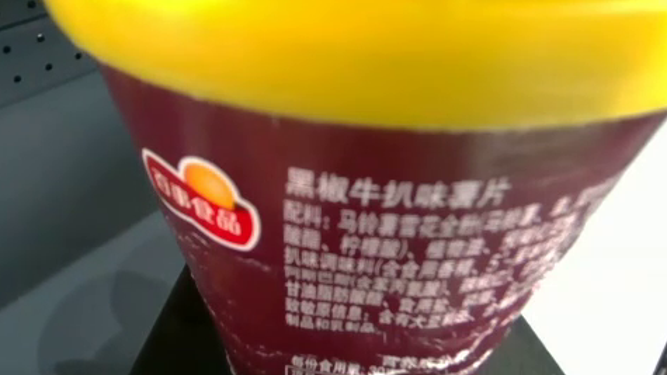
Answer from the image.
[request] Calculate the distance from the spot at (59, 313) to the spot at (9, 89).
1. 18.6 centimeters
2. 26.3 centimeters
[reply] 1.
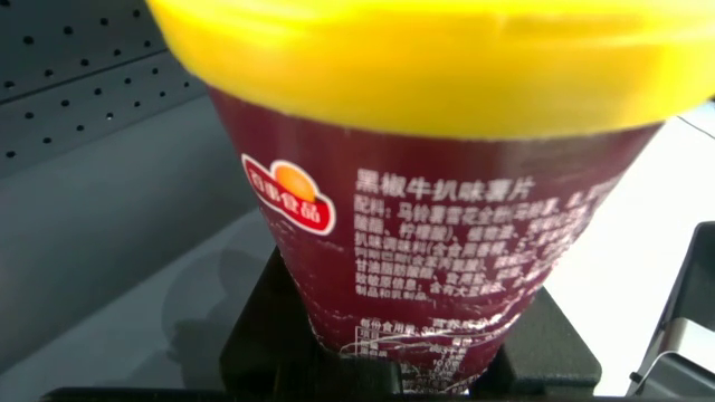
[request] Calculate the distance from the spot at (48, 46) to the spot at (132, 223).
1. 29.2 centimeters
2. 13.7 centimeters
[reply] 2.
